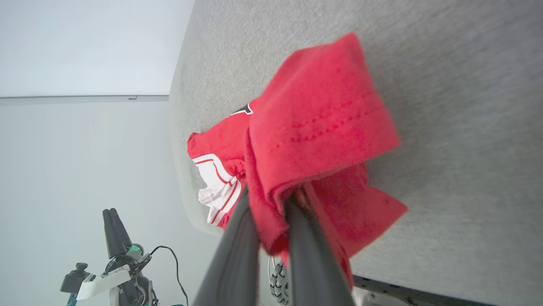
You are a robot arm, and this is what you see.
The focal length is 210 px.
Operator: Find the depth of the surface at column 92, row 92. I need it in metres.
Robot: 0.933 m
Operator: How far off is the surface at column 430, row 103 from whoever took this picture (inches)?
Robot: 4.6 in
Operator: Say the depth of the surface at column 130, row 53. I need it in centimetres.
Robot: 75.6 cm
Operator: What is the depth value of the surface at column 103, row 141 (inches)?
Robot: 37.3 in
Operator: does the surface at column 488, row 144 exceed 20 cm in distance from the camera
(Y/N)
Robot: N
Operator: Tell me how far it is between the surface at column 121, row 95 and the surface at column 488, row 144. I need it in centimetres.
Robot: 128.2 cm
